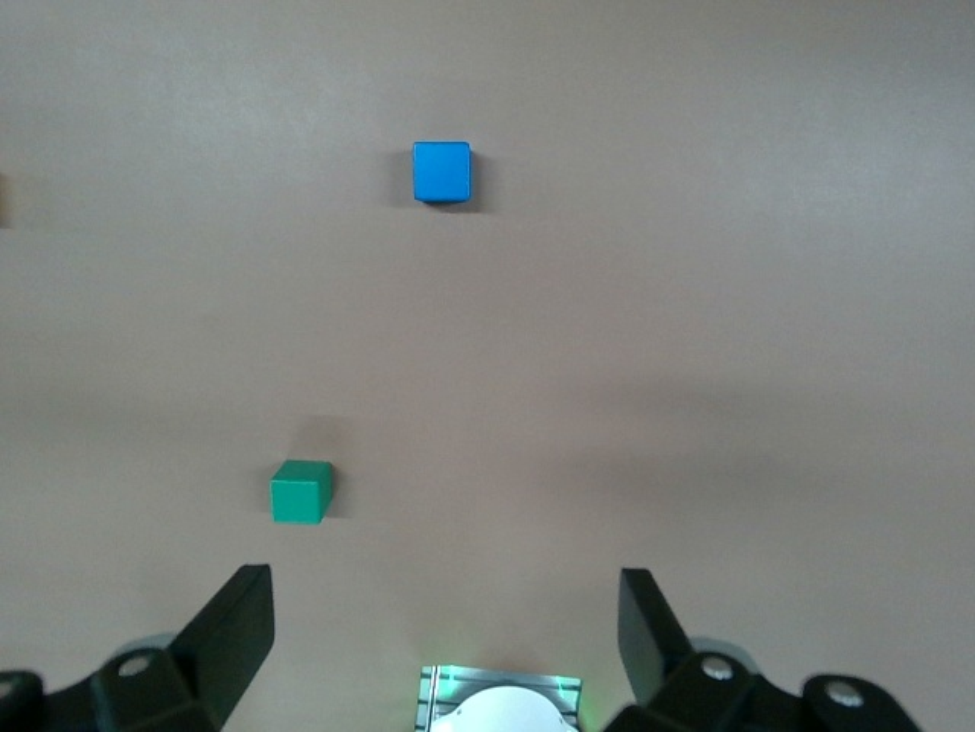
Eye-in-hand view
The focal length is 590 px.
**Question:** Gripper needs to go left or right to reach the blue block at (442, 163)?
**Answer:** Easy: left.

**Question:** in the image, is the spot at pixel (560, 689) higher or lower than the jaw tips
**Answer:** In the image, the spot at pixel (560, 689) appears lower than the jaw tips.

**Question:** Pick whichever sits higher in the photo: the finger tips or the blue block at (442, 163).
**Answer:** The blue block at (442, 163) is higher in the photo.

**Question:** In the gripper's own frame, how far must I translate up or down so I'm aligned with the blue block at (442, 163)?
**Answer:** Go 0.197 m up.

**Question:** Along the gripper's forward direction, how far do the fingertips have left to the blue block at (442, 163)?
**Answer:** About 0.380 m along the axis.

